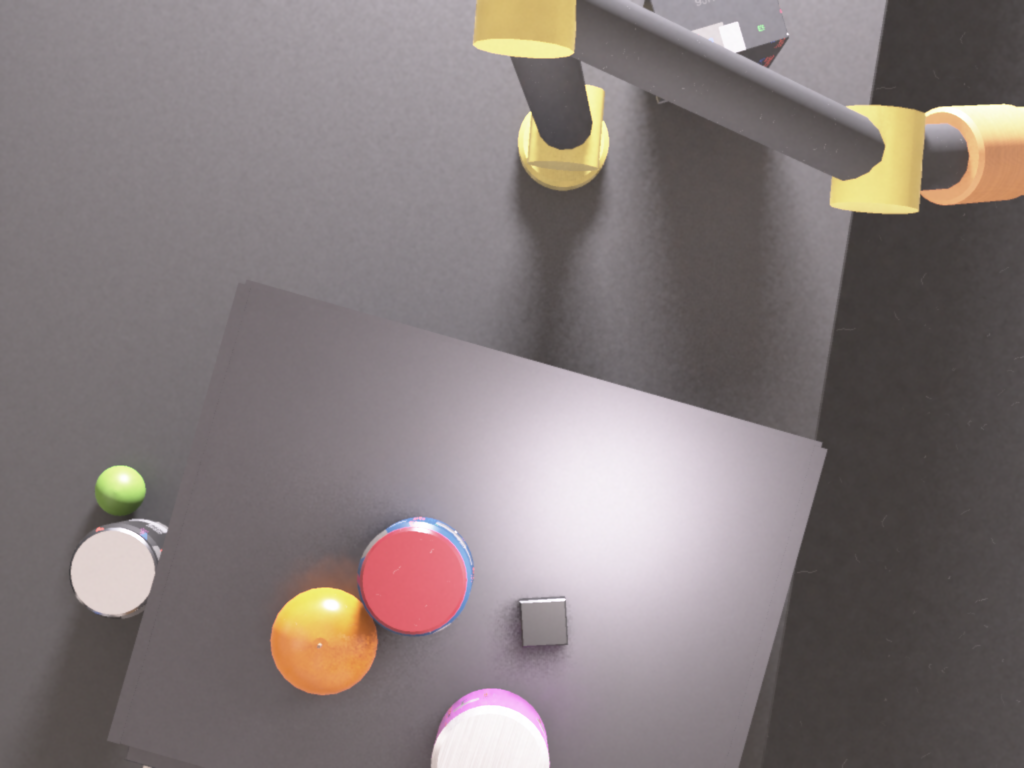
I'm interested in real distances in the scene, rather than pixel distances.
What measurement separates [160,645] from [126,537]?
313 mm

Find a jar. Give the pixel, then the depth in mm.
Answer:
(117,567), 1864 mm

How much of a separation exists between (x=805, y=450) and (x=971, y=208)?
45.83 inches

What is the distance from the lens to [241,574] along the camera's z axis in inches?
61.63

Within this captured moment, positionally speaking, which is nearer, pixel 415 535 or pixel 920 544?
pixel 415 535

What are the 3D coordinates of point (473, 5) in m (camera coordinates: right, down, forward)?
(-0.034, -0.329, 2.023)

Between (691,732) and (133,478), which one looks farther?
(133,478)

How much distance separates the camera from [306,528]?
1.566m

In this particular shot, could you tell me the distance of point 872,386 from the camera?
2.652 m

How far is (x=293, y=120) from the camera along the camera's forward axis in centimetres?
202.1

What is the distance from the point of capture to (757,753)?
2.006 meters

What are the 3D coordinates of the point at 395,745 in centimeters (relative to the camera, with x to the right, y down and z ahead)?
(-7.8, 24.3, 156.2)

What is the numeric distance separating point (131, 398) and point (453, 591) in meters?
0.653

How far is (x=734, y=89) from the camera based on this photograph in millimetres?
1429

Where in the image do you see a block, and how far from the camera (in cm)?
[543,621], 153.4 cm

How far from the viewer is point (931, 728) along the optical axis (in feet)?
8.667

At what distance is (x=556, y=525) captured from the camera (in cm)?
156.6

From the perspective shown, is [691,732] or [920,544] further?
[920,544]

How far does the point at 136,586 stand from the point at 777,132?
0.694 m
